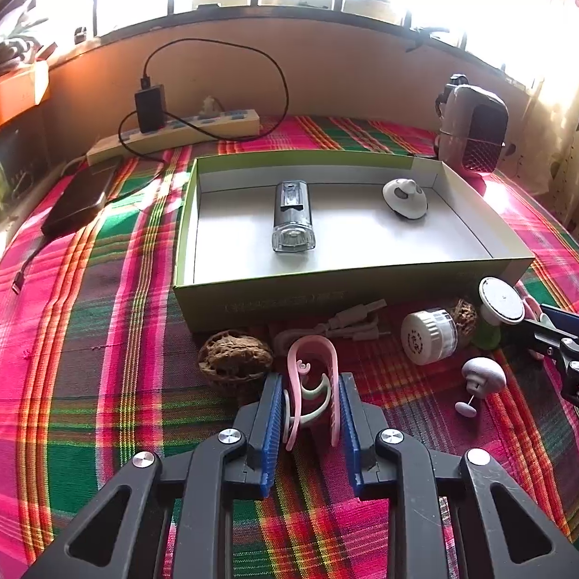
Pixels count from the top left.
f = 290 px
Look at the black flashlight: is the white jar to its left or its right in the photo? -> Right.
Which direction, right or left, gets the black flashlight over to the white cap at x=494, y=314? -> Right.
in this photo, which way does the pink clip have to slide to end up at the white jar: right or left? -> Right.
